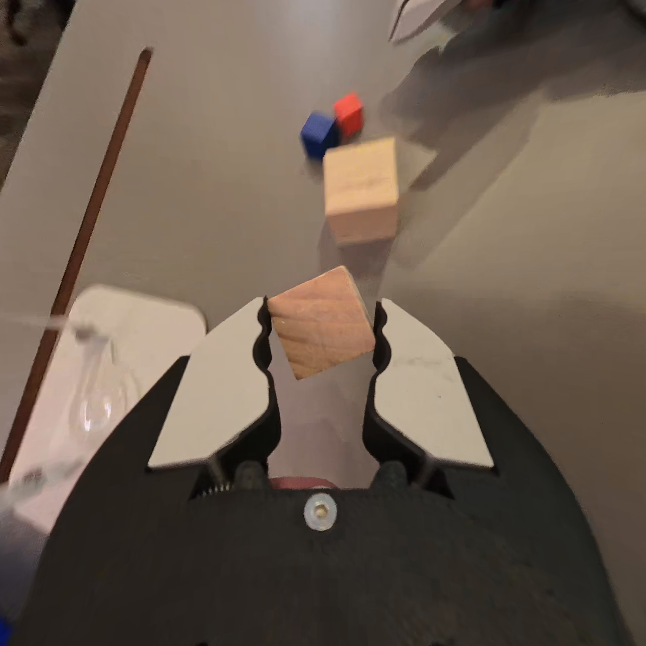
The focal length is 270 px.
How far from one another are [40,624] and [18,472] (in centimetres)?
35.8

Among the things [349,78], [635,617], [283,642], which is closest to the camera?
[283,642]

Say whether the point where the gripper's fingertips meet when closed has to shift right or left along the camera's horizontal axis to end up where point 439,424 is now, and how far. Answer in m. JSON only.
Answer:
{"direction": "right", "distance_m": 0.029}

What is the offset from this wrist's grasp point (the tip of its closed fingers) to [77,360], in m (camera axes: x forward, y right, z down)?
(0.133, -0.250, 0.049)

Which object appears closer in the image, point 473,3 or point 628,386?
point 628,386

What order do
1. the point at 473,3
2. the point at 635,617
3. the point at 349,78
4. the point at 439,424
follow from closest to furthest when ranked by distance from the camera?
the point at 439,424, the point at 635,617, the point at 473,3, the point at 349,78

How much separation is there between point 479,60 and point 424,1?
0.266 ft

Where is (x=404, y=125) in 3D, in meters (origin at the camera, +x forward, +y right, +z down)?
(0.251, 0.075, -0.183)

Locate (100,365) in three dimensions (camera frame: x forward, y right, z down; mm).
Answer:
(264, -217, 41)

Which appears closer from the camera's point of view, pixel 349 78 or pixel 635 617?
pixel 635 617

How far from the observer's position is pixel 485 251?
0.22m

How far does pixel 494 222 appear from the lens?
8.62 inches

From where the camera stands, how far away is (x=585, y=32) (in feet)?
0.76

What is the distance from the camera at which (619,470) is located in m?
0.17

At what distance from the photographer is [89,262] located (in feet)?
0.99

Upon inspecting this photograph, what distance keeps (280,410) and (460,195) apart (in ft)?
0.78

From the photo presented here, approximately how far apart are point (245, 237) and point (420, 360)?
0.23m

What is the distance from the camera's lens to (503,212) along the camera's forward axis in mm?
219

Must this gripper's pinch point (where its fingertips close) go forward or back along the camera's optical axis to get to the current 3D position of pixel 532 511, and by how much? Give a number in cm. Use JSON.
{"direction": "back", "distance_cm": 9.0}

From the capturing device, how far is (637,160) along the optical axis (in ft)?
0.67

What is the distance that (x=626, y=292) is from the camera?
191mm

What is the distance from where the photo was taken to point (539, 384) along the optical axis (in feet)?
0.63

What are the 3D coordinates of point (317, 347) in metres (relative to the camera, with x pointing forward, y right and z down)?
(0.121, -0.002, 0.011)

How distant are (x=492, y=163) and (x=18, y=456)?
0.52 meters

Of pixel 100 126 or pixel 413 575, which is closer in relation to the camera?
pixel 413 575

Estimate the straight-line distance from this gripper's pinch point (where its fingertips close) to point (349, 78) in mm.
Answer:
271

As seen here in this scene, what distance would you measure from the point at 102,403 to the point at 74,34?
524mm
